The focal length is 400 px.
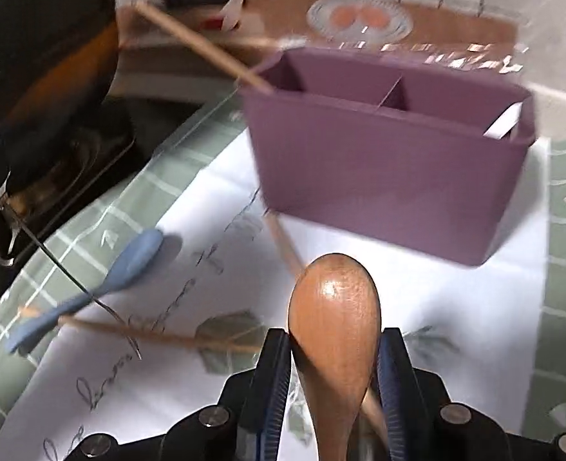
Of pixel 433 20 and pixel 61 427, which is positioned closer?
pixel 61 427

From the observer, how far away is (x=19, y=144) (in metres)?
0.253

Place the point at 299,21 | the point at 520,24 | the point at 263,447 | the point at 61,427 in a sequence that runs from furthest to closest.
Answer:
1. the point at 299,21
2. the point at 520,24
3. the point at 61,427
4. the point at 263,447

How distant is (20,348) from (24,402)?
1.69 inches

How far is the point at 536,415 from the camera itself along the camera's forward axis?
173 millimetres

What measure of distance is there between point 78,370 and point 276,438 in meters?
0.209

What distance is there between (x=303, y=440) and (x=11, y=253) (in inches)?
12.29

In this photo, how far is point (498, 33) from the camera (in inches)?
12.05

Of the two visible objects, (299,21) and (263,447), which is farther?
(299,21)

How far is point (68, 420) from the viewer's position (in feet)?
0.685

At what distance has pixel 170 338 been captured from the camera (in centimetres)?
24.7

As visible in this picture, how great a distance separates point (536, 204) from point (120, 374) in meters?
0.343

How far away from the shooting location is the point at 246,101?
0.816 ft

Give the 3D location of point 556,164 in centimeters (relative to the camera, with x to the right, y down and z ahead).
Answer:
(25.7, -6.5, 30.9)

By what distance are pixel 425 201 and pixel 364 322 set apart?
0.470 ft

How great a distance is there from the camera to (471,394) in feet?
0.632

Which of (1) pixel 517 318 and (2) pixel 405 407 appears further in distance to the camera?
(1) pixel 517 318

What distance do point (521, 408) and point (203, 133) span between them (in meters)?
0.365

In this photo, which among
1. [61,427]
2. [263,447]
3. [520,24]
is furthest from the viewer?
[520,24]

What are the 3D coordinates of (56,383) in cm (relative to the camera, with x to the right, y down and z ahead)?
(-15.9, 10.2, 22.6)

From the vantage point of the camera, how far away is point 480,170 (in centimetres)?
19.8

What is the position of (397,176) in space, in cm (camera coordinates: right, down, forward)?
(6.8, -3.3, 22.9)

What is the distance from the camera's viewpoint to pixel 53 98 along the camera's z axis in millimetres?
256
